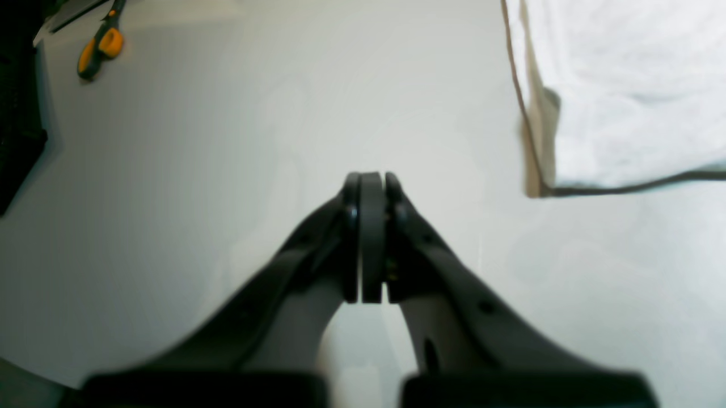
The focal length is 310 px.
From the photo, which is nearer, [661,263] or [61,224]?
[661,263]

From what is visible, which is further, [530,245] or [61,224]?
[61,224]

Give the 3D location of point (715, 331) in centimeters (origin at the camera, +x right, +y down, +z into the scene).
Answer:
(13.3, 4.8, 11.5)

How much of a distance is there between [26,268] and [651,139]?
1.828 ft

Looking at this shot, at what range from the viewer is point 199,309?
0.220m

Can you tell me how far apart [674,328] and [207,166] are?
313 millimetres

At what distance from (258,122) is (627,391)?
0.897ft

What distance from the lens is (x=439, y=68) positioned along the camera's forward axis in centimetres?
20.5

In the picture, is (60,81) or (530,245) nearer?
(530,245)

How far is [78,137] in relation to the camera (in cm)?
39.0

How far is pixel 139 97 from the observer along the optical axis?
0.363 metres

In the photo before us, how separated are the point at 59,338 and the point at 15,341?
0.255ft

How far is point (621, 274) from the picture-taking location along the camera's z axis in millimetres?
133

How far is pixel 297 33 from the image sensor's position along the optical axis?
11.06 inches

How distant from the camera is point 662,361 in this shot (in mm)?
119

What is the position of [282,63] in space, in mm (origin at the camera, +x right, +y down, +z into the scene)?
(-78, -129, 275)

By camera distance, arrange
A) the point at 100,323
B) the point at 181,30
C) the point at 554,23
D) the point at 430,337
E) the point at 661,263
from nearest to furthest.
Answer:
the point at 430,337 → the point at 661,263 → the point at 554,23 → the point at 100,323 → the point at 181,30

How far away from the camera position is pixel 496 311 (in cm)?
6.3

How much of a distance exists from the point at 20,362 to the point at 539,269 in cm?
45.5

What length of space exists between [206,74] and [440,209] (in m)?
0.293

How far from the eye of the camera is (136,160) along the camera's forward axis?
32.0 centimetres

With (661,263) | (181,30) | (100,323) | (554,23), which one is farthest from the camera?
(181,30)

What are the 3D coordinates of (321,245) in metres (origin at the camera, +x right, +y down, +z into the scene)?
(-0.013, 0.010, 0.084)
